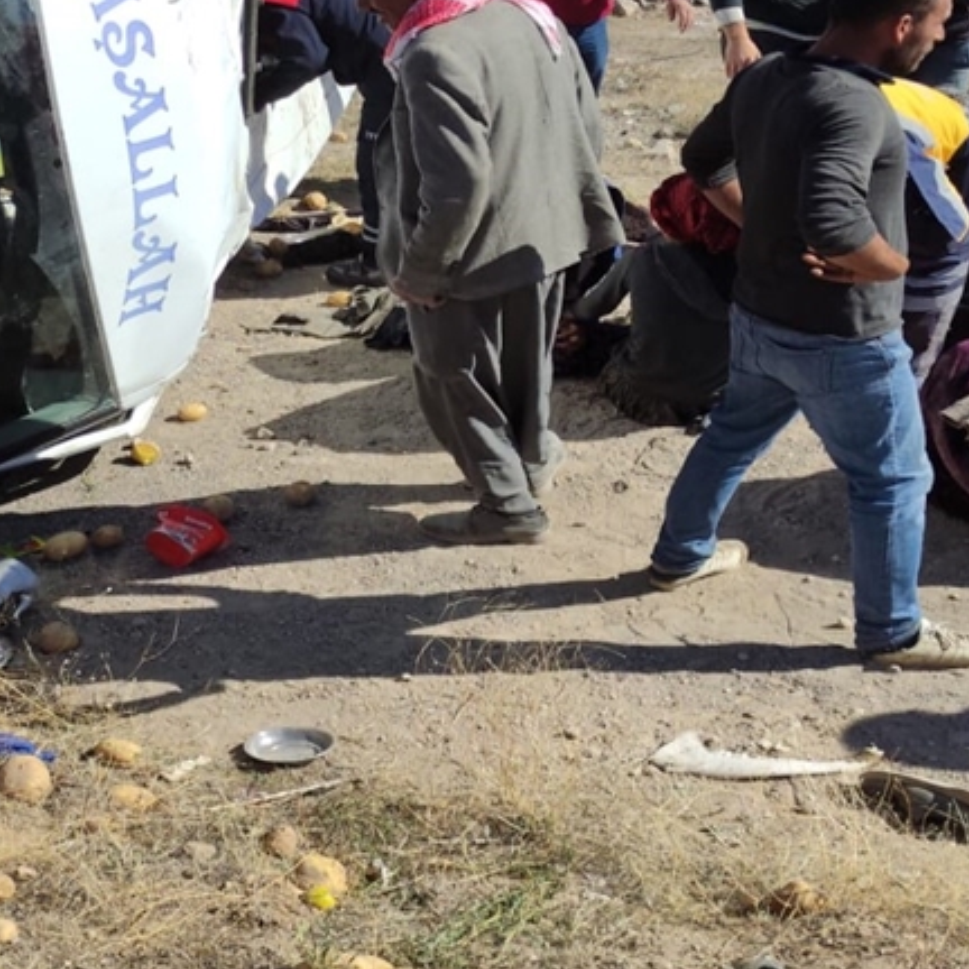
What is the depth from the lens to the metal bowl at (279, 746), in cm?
528.1
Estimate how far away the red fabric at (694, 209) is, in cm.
690.4
